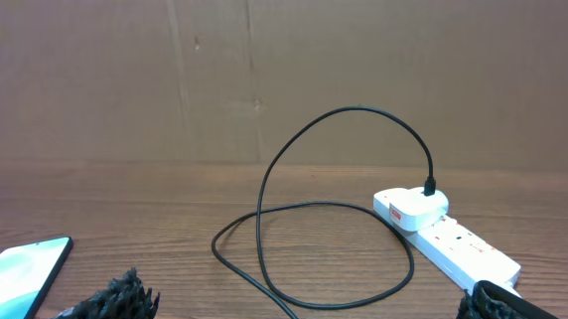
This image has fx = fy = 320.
### With 0.41 metres more along my pointing direction, would I still be short of the phone at (32, 262)? Return a boolean.
false

### sideways offset the phone at (32, 262) vs gripper
0.336 metres to the left

